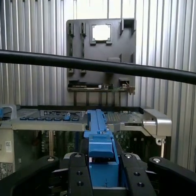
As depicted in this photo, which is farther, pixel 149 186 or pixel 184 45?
pixel 184 45

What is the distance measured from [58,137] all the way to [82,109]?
0.378 ft

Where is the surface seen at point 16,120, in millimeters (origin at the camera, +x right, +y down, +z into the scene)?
(-185, 52, 354)

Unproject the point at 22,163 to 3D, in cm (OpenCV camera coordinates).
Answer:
(-19.1, 16.6, 38.8)

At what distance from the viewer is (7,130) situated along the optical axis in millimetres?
345

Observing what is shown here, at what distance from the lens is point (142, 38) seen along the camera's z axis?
48.7 cm

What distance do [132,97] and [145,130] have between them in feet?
0.55

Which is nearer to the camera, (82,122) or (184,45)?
(82,122)

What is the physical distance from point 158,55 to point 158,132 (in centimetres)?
25.5

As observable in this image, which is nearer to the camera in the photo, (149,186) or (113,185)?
(149,186)

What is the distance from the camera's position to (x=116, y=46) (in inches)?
19.04

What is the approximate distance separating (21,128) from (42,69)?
0.22 m

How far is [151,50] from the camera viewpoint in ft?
1.61

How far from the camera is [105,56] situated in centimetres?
48.7

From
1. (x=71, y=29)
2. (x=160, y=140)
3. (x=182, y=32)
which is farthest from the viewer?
(x=182, y=32)

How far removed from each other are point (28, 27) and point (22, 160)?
390mm

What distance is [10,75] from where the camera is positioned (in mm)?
498

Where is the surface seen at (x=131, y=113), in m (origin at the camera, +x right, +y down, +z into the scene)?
(0.094, 0.044, 0.464)

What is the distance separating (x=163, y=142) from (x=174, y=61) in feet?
0.88

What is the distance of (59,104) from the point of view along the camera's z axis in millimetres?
505

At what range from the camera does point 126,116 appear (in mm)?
418

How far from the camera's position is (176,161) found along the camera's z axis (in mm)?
520

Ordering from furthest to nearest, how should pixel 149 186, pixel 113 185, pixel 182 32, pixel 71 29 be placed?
pixel 182 32 → pixel 71 29 → pixel 113 185 → pixel 149 186
